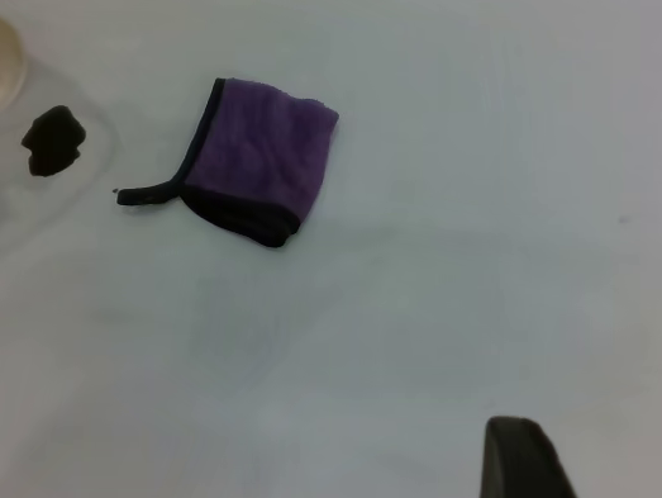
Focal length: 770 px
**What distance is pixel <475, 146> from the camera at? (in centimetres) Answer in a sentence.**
Pixel <475, 146> is at a depth of 61 cm.

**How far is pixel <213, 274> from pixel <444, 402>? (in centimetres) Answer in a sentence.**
From pixel <213, 274> to pixel <444, 402> it is 18 cm.

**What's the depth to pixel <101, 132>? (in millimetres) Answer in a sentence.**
The depth of pixel <101, 132> is 613 mm.

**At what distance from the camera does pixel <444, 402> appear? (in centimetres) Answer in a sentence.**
The range from the camera to pixel <444, 402> is 50 cm.

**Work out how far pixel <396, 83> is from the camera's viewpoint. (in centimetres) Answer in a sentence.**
The camera sees pixel <396, 83> at a depth of 64 cm.

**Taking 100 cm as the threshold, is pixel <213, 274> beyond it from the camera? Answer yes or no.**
no

